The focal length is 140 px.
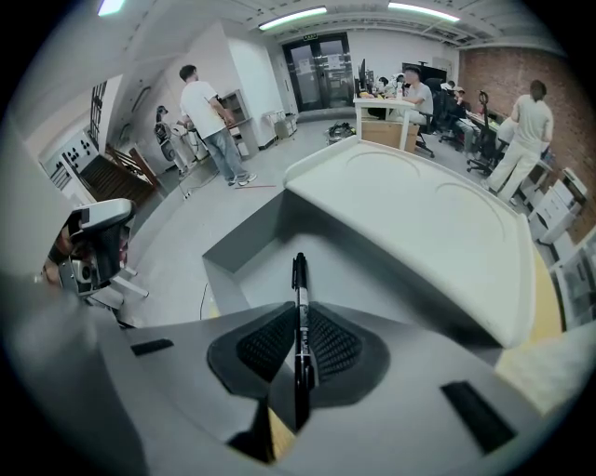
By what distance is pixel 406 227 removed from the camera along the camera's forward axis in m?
0.09

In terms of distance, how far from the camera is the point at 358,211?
0.338ft

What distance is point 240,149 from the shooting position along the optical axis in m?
2.37

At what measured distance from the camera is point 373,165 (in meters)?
0.13

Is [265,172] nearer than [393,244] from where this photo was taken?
No

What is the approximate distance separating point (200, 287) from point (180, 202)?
204.4 cm

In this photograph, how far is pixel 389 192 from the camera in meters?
0.11

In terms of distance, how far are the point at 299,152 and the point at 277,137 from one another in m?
1.33

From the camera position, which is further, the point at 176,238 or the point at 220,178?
the point at 220,178

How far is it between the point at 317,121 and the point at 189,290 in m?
4.94

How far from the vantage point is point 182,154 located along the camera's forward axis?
251.7 cm

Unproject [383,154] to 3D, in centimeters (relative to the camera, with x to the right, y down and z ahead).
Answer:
(9.9, -9.7, 14.4)

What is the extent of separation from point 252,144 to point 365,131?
2202 millimetres

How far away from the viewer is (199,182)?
2361 mm

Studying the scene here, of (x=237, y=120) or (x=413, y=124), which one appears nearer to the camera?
(x=413, y=124)

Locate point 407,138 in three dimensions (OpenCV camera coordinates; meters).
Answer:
(1.163, -1.062, 1.149)

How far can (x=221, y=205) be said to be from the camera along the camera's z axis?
1659 mm
